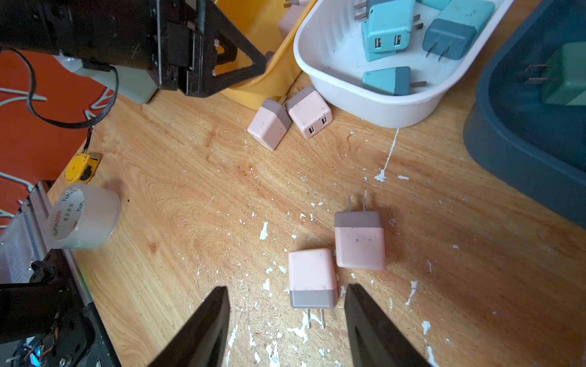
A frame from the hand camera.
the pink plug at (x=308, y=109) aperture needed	4 centimeters
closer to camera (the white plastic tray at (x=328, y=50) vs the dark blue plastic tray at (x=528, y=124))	the dark blue plastic tray
